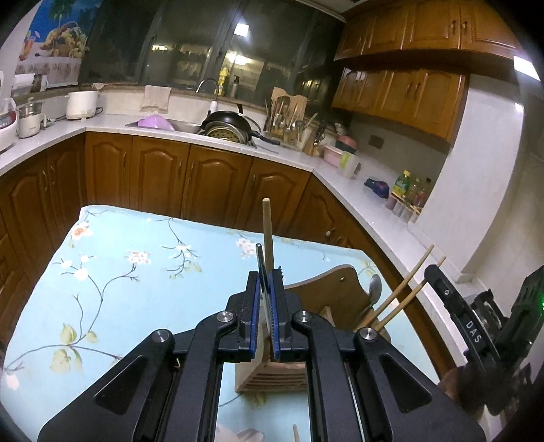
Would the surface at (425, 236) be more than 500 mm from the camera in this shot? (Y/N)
Y
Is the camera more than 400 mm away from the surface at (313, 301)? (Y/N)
N
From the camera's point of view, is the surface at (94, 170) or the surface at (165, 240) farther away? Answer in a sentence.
I'd go with the surface at (94, 170).
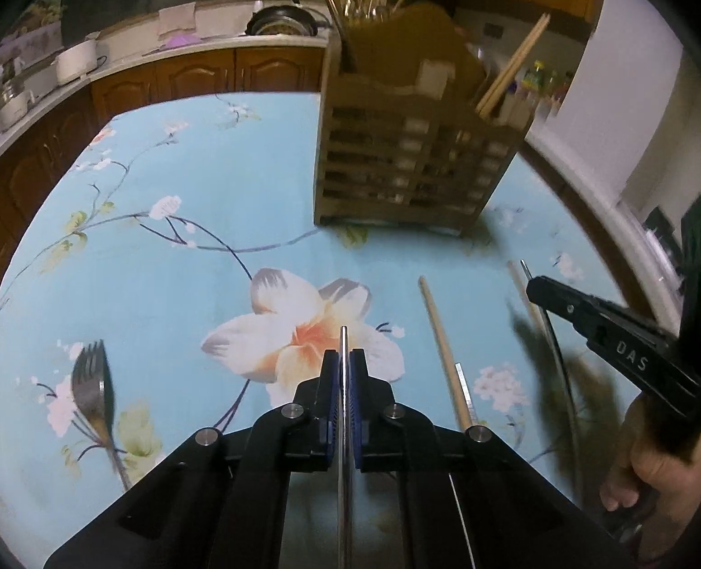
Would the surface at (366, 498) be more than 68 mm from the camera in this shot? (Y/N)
Y
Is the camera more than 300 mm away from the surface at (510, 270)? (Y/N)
N
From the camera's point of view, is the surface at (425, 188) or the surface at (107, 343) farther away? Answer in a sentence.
I'd go with the surface at (425, 188).
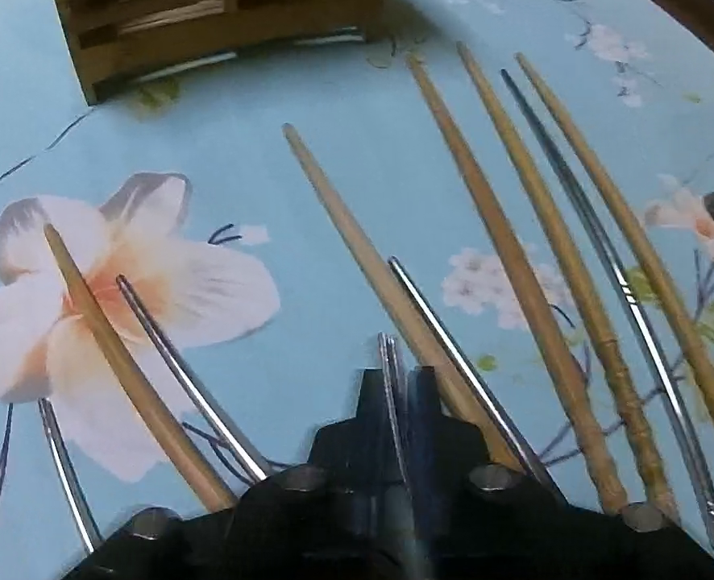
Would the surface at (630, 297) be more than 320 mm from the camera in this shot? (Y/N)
N
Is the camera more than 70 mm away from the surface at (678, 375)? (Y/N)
Y
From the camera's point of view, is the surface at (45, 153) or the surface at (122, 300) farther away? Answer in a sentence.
I'd go with the surface at (45, 153).
